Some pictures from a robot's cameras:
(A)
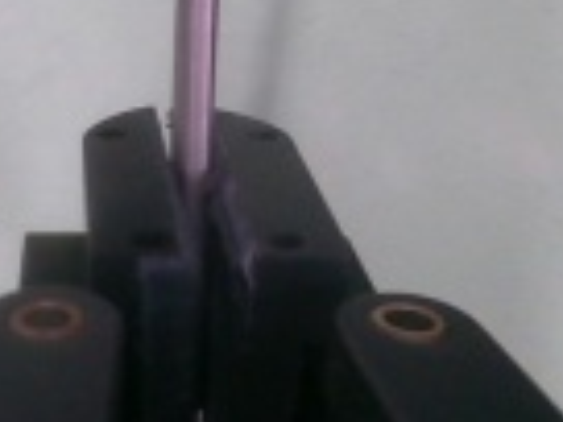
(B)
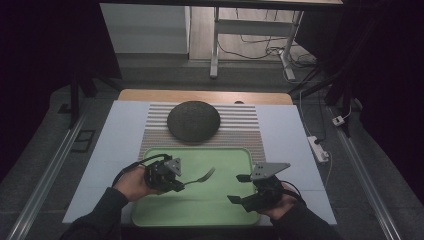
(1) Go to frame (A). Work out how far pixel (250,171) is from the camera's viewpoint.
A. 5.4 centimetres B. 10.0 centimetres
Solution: B
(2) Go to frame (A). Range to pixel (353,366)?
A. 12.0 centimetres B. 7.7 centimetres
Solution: B
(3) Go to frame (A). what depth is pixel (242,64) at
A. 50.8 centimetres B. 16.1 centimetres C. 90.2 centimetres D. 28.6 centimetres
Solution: B
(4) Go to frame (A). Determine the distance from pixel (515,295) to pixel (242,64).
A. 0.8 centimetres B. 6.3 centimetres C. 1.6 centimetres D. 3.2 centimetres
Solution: B
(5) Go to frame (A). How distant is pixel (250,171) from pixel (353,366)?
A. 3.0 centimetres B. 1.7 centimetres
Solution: A
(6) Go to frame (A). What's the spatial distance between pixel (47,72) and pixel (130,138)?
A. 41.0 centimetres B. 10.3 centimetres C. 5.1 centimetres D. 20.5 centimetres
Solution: C
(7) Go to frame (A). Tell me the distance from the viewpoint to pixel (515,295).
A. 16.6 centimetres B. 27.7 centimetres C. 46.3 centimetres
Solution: A
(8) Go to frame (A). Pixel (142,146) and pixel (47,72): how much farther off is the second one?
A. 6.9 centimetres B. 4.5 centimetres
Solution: B
